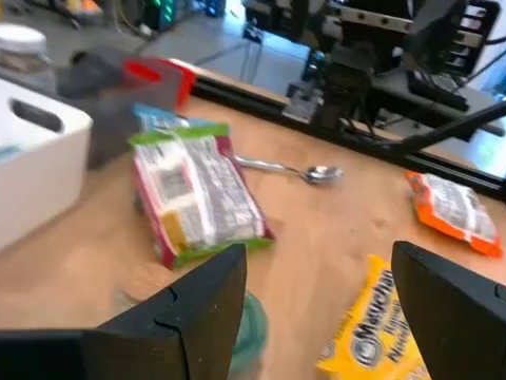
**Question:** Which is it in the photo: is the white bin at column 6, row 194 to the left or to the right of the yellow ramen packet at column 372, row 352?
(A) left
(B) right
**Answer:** (A)

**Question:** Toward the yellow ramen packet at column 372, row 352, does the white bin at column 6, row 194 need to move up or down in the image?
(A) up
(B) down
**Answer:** (B)

